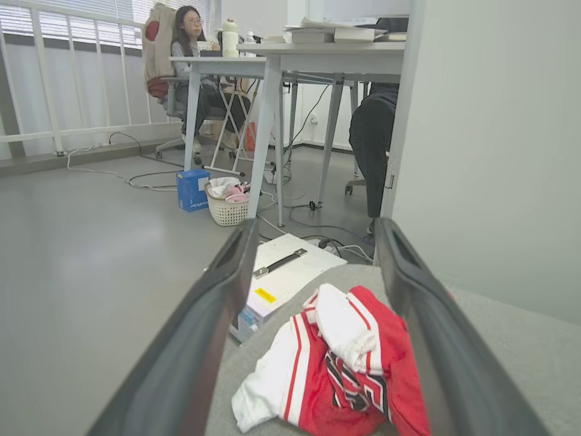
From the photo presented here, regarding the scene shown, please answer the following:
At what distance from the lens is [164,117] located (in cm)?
288.9

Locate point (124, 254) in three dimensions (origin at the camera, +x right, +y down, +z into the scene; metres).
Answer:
(-0.692, 0.153, 1.259)

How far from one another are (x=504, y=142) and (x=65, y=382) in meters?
1.127

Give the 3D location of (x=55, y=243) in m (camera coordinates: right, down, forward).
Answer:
(-1.046, 0.115, 1.331)

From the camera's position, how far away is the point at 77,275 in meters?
1.123

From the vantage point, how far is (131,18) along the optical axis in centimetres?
227.3

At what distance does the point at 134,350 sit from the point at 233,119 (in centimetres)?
192.5

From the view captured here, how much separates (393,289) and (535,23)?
62.1 centimetres

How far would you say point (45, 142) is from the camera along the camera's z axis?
222.8 centimetres

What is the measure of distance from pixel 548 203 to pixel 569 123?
14.3 cm

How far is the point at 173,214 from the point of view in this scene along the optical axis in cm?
162.0

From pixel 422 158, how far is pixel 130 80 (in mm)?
2705

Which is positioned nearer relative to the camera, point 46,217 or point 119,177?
point 46,217

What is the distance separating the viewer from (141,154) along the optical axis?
9.073 feet

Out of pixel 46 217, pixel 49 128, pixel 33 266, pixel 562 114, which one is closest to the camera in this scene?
pixel 562 114

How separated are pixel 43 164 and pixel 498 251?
9.456 ft

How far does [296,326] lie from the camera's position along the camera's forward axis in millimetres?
367

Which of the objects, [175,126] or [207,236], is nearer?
[207,236]

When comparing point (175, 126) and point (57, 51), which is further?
point (175, 126)

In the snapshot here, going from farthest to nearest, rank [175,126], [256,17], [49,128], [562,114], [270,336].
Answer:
[175,126] > [256,17] > [49,128] > [562,114] > [270,336]

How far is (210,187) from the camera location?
152.2cm

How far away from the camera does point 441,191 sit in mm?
625

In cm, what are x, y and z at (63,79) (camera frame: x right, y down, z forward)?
(-165.2, -101.1, 211.8)
